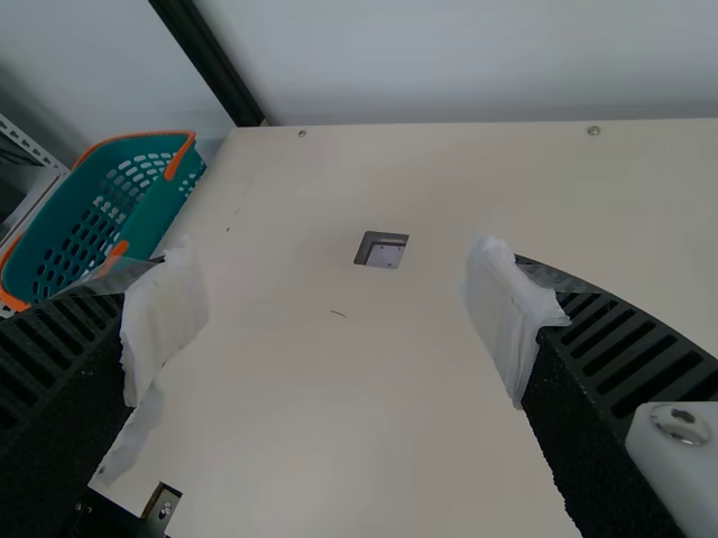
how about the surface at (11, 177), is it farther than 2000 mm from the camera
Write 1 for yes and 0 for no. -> 0
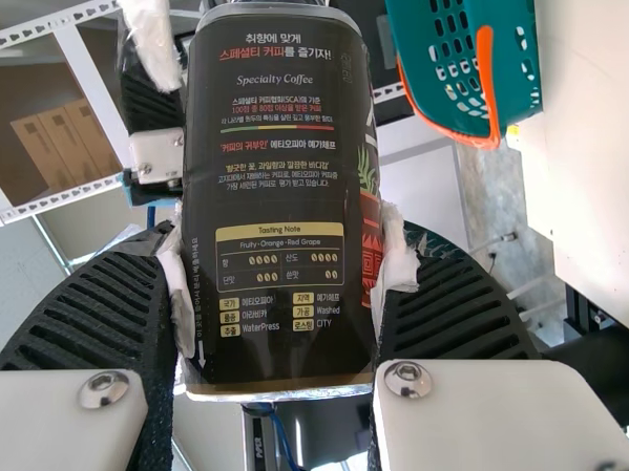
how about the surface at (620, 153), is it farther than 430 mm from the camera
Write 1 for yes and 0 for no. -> 0
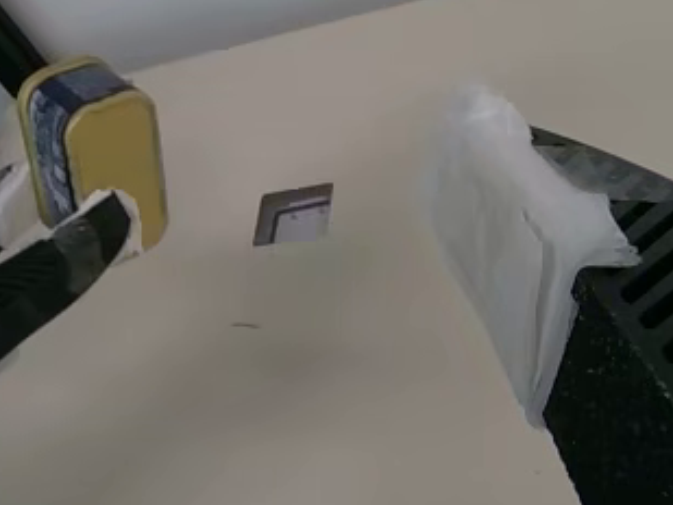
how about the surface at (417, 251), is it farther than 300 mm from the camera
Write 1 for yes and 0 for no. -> 1
